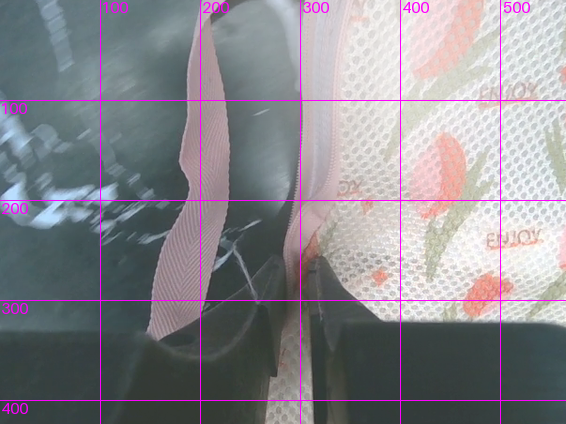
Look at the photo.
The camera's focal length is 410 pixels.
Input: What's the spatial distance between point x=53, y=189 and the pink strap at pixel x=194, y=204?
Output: 1.7 in
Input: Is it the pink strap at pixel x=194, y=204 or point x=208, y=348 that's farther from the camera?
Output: the pink strap at pixel x=194, y=204
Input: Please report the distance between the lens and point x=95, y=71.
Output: 4.9 in
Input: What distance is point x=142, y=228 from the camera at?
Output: 5.5 in
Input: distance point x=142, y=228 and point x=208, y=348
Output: 3.2 in
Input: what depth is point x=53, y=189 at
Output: 5.2 in
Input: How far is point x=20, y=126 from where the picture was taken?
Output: 4.9 in
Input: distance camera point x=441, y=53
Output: 5.2 in
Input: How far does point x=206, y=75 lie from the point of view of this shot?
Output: 5.1 in
